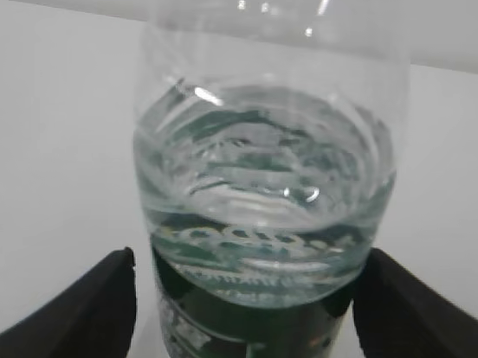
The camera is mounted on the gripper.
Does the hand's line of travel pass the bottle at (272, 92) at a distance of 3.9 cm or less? Yes.
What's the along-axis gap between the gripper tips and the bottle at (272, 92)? 21.5 cm.
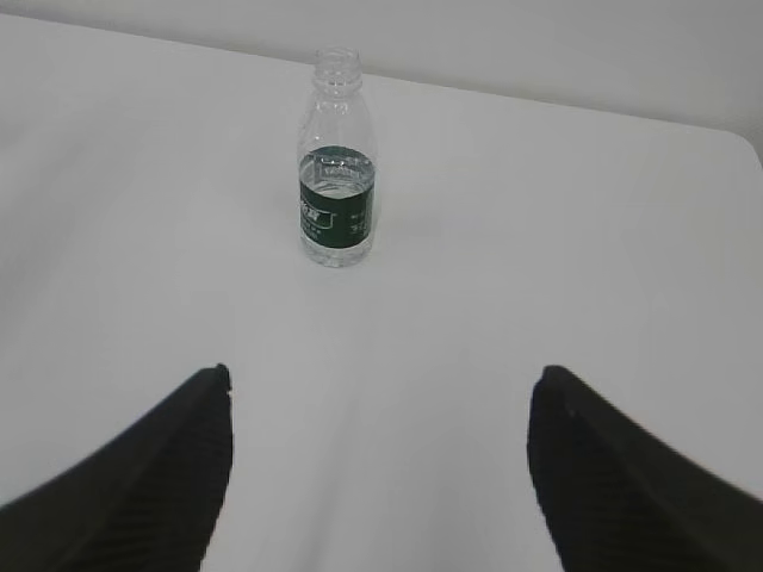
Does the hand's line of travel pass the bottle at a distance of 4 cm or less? Yes.
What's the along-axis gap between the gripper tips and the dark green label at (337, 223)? 31.4 cm.
